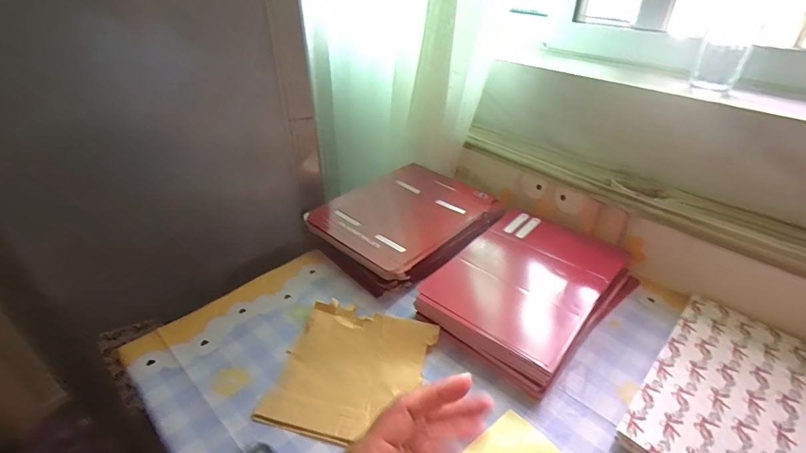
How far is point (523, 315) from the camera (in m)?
0.536
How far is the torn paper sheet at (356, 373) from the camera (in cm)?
45.7
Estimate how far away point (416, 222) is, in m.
0.644
